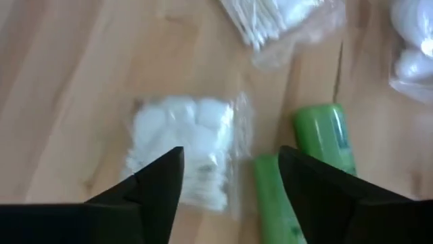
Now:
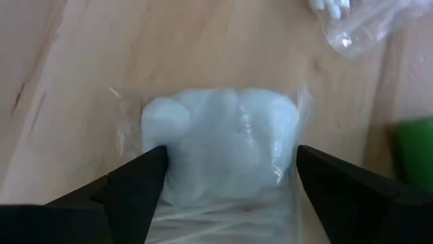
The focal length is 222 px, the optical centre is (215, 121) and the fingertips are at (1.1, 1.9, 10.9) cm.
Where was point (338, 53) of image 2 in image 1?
[259, 70]
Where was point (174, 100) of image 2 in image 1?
[156, 107]
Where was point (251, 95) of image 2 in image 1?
[204, 104]
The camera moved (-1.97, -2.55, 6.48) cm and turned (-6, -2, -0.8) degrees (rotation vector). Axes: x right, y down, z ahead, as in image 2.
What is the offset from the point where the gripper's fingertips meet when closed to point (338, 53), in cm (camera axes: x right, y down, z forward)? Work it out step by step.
Same point in image 1: (259, 70)
Lens distortion: small
Corrected for the turn = (259, 70) rotated by (6, 2, 0.8) degrees = (269, 45)
Shift in x = 269 − 338 = -69 px
Pixels from centre = 269 − 215 = 54 px
Depth = (focal length × move right − pixels from centre × move ahead) / shift = (222 × (-1.97) − 54 × 6.48) / (-69) = (-437.34 − 349.92) / (-69) = -787.26 / (-69) = 11.4 cm
Right of the camera = (x − centre x) × depth / focal length = (338 − 215) × 11.4 / 222 = 6.3 cm
Down from the camera = (y − centre y) × depth / focal length = (53 − 121) × 11.4 / 222 = -3.5 cm
Offset = (right, down, depth) − fingertips = (6.3, -3.5, 11.4) − (1.1, 1.9, 10.9) = (5.2, -5.4, 0.5) cm
Would the fingertips close on that exact spot? no
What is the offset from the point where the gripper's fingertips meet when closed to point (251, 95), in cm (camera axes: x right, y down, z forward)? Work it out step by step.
Same point in image 1: (204, 104)
Lens distortion: small
Corrected for the turn = (204, 104) rotated by (6, 2, 0.8) degrees = (212, 80)
Shift in x = 212 − 251 = -39 px
Pixels from centre = 212 − 215 = -3 px
Depth = (focal length × move right − pixels from centre × move ahead) / shift = (222 × (-1.97) − (-3) × 6.48) / (-39) = (-437.34 − (-19.44)) / (-39) = -417.9 / (-39) = 10.7 cm
Right of the camera = (x − centre x) × depth / focal length = (251 − 215) × 10.7 / 222 = 1.7 cm
Down from the camera = (y − centre y) × depth / focal length = (95 − 121) × 10.7 / 222 = -1.3 cm
Offset = (right, down, depth) − fingertips = (1.7, -1.3, 10.7) − (1.1, 1.9, 10.9) = (0.6, -3.2, -0.2) cm
Would the fingertips close on that exact spot? no
